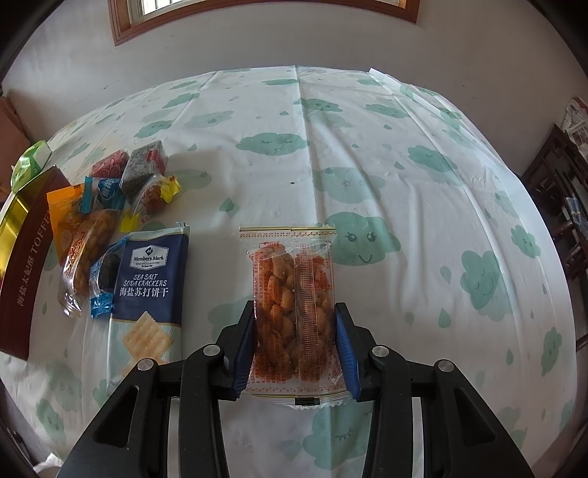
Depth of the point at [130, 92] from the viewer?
81.0 cm.
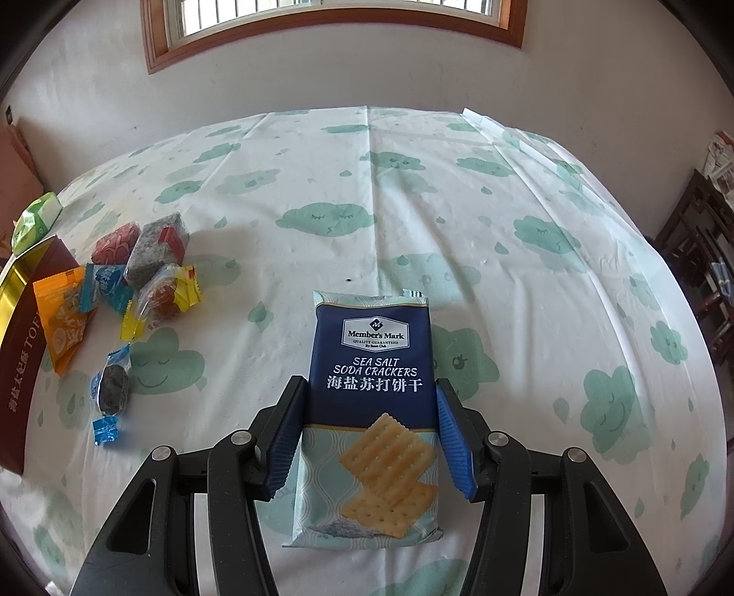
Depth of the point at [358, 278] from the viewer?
16.6 cm.
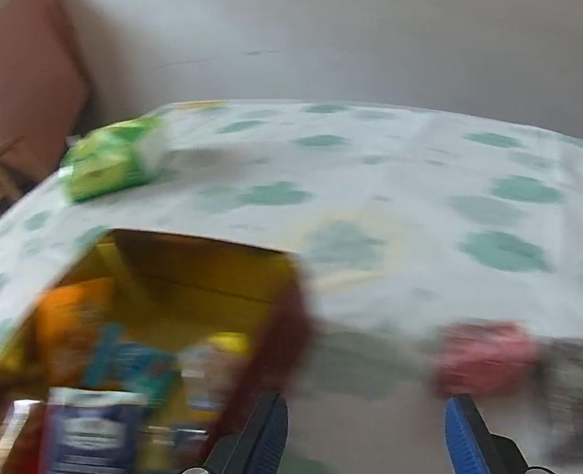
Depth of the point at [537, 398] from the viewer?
15.9 cm.
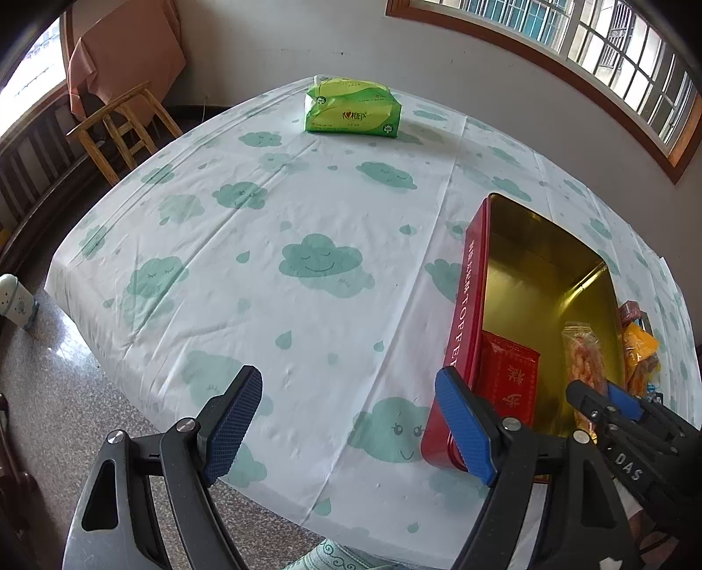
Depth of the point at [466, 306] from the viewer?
17.7 cm.
